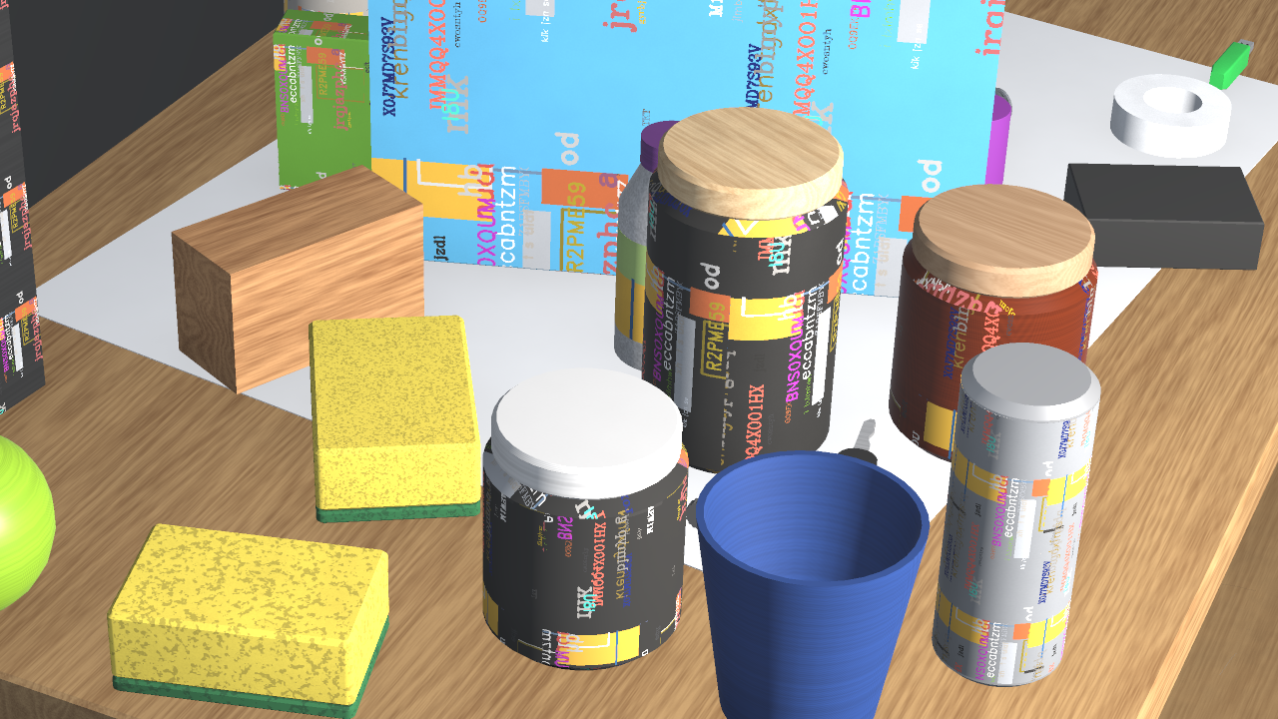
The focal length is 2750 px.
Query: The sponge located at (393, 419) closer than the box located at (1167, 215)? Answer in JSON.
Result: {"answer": true}
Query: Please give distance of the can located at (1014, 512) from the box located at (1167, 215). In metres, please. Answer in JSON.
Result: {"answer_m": 0.37}
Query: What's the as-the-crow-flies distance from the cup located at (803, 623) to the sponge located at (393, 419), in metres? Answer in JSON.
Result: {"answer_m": 0.24}
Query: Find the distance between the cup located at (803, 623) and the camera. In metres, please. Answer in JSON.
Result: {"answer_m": 1.01}
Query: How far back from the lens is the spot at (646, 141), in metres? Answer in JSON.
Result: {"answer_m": 1.24}
